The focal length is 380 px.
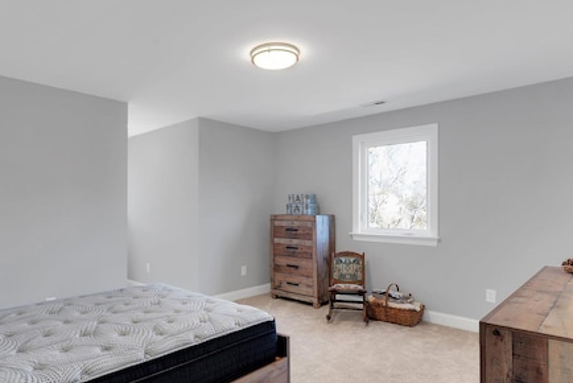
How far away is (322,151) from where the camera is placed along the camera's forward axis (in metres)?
5.21

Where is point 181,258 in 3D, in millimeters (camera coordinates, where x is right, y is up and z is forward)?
(-1395, -882, 4853)

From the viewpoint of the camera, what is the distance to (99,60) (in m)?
2.78

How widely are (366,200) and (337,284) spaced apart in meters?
1.13

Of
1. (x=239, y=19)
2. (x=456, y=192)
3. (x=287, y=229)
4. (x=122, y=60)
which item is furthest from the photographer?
(x=287, y=229)

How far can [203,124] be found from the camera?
474 cm

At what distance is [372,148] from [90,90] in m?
3.27

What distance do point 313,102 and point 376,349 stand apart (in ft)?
8.26

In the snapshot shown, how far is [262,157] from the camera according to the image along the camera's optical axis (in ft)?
18.2

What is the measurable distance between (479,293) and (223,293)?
291 centimetres

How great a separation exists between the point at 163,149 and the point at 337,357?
3.54 meters

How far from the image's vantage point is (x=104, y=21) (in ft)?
7.25

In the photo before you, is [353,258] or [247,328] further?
[353,258]

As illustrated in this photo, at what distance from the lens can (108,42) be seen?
98.3 inches

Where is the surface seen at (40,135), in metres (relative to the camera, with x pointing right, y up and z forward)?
(-2.24, 0.51, 3.25)

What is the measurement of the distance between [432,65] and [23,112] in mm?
3463

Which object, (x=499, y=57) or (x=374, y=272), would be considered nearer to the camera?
(x=499, y=57)

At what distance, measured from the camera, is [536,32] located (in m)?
2.60

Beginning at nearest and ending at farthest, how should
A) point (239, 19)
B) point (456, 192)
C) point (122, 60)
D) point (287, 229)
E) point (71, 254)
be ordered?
point (239, 19) → point (122, 60) → point (71, 254) → point (456, 192) → point (287, 229)

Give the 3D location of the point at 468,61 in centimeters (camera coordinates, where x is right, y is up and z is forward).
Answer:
(136, 99, 306)

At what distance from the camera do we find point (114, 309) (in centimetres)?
234

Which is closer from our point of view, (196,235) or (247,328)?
(247,328)

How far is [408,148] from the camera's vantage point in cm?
456
